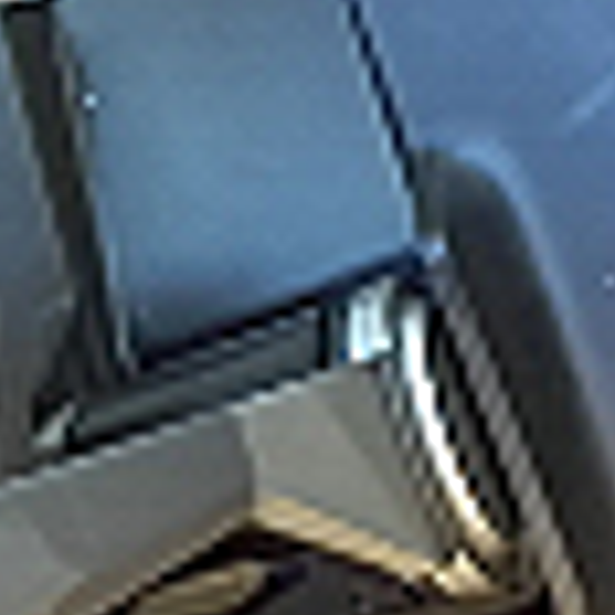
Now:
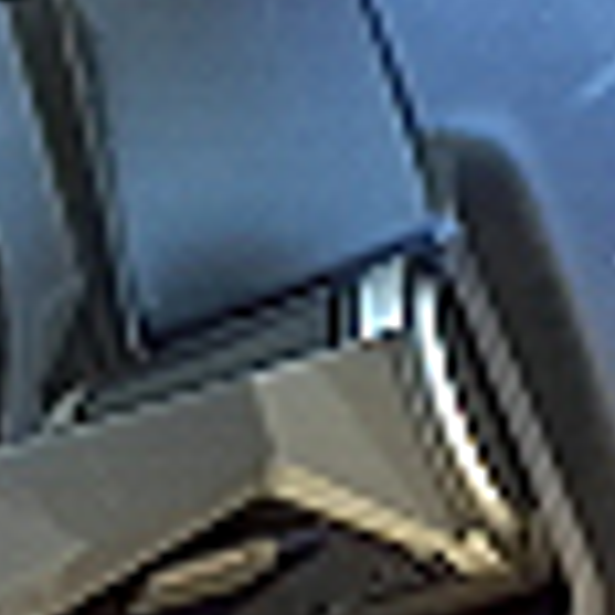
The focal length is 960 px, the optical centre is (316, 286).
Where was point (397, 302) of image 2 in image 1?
[385, 326]
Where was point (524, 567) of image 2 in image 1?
[513, 588]
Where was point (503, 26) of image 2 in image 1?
[493, 47]
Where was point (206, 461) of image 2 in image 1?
[199, 503]
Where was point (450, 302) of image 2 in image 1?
[439, 328]
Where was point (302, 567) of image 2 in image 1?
[290, 591]
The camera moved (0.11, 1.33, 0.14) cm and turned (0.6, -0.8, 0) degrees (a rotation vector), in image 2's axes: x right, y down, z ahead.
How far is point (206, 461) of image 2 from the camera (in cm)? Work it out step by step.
Same point in image 1: (199, 503)
Lens distortion: small
With the camera's turn undone = (199, 503) rotated by (-0.6, 0.8, 0) degrees = (212, 513)
Parallax in y = 513 − 461 = 52 px
Pixels from centre = 513 − 286 = 227 px
Depth = (focal length × move down − pixels from centre × move ahead) / parallax = (960 × 1.33 − 227 × 0.14) / 52 = (1276.8 − 31.78) / 52 = 1245.02 / 52 = 23.9 cm
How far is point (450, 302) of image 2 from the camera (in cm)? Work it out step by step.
Same point in image 1: (439, 328)
Lens distortion: small
With the camera's turn undone = (439, 328) rotated by (-0.6, 0.8, 0) degrees = (453, 338)
Parallax in y = 338 − 302 = 36 px
Pixels from centre = 338 − 286 = 52 px
Depth = (focal length × move down − pixels from centre × move ahead) / parallax = (960 × 1.33 − 52 × 0.14) / 36 = (1276.8 − 7.28) / 36 = 1269.52 / 36 = 35.3 cm
